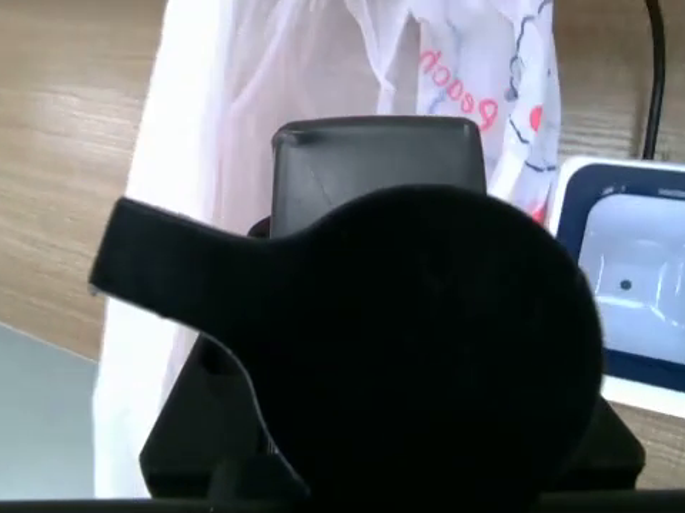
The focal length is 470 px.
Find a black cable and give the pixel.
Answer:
(655, 64)

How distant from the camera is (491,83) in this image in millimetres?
269

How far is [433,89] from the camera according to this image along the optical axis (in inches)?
11.85

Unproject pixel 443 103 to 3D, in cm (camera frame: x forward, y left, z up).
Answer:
(29.9, -6.4, 9.8)

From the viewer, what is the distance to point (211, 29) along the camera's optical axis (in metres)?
0.19

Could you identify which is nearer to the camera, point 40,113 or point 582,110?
point 582,110

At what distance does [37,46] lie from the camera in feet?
1.34

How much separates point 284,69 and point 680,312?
0.819 feet

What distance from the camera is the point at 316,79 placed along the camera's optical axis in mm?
313

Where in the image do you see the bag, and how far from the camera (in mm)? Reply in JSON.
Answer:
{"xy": [273, 99], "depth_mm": 300}

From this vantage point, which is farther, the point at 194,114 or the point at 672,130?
the point at 672,130

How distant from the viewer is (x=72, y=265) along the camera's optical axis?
14.56 inches

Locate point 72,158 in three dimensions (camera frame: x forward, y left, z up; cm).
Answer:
(38.2, 23.1, 8.4)

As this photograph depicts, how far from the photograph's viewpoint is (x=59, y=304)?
0.37m

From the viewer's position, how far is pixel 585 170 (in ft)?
0.70

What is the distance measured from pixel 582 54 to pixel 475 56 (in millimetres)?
65

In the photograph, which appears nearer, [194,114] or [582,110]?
[194,114]

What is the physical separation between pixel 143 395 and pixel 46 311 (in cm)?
24.4

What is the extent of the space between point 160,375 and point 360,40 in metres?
0.24

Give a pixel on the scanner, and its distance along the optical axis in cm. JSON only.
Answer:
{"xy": [661, 285], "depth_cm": 20.6}
